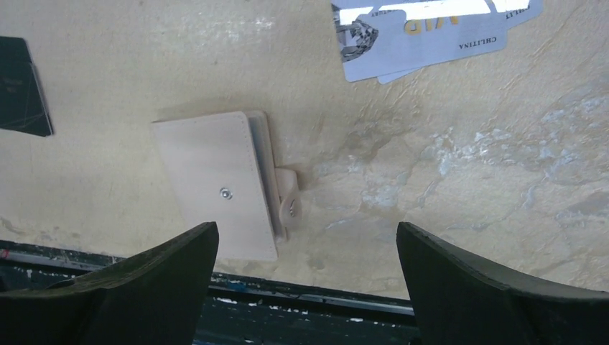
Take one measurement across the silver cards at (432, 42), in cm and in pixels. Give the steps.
Actual span ≈ 8.8 cm
Opposite edges: (338, 42), (506, 42)
Span in the image = 506 - 338 = 168 px
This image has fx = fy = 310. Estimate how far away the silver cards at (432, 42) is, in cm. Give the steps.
Depth = focal length * actual span / span in the image = 310 * 8.8 / 168 = 16.2 cm
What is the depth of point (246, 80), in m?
0.196
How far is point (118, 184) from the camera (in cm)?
24.9
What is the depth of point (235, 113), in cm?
18.4
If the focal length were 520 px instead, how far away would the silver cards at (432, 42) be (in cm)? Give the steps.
Depth = focal length * actual span / span in the image = 520 * 8.8 / 168 = 27.2 cm
